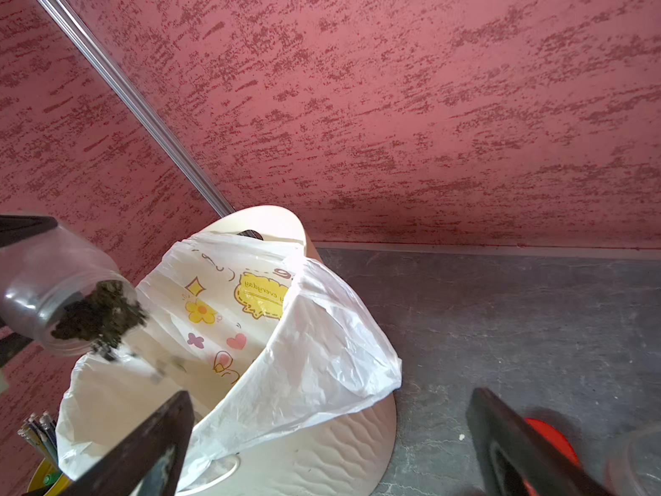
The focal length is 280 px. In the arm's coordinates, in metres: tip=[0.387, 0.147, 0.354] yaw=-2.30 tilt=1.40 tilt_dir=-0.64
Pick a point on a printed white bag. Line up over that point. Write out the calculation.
Printed white bag: pixel (299, 351)
Spot straight below the gripper: below the picture
Offset right in the picture ≈ -0.049 m
Offset up in the picture ≈ 0.065 m
Picture right, in the arm's axes = (cos(yaw), sin(yaw)) = (cos(-2.30), sin(-2.30)) = (-0.666, -0.746)
Picture up, in the arm's axes = (-sin(yaw), cos(yaw)) = (0.746, -0.666)
Move = offset right × picture right + offset up × picture up = -0.049 × (-0.666, -0.746) + 0.065 × (0.746, -0.666) = (0.081, -0.007) m
Target = tip + move = (0.387, 0.147) + (0.081, -0.007) = (0.468, 0.140) m
Distance to move = √(0.081² + (-0.007)²) = 0.081 m
Already lined up (within 0.02 m)? 0.081 ≥ 0.02, so no
